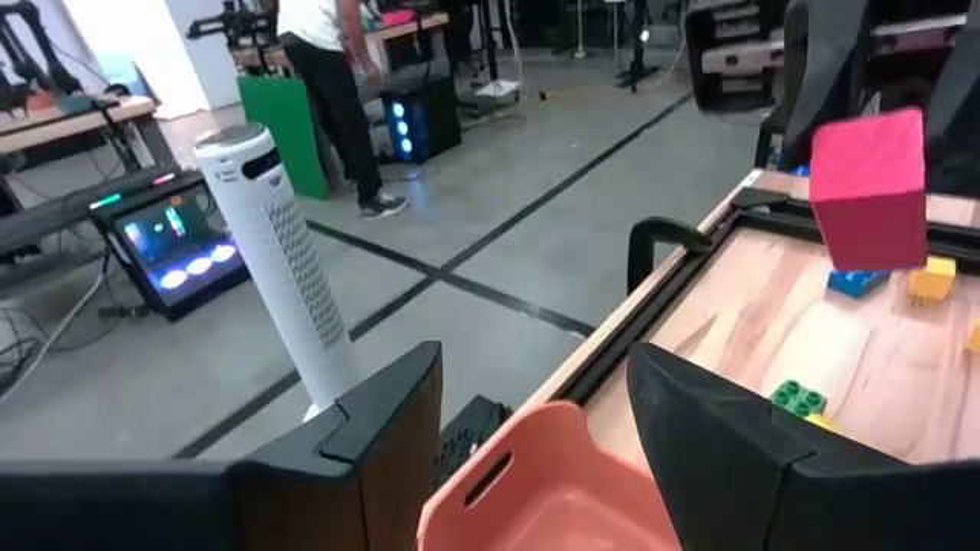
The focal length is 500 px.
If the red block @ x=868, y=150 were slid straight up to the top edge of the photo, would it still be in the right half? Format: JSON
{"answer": "yes"}
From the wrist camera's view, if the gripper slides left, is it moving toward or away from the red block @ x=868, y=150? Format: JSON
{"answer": "away from"}
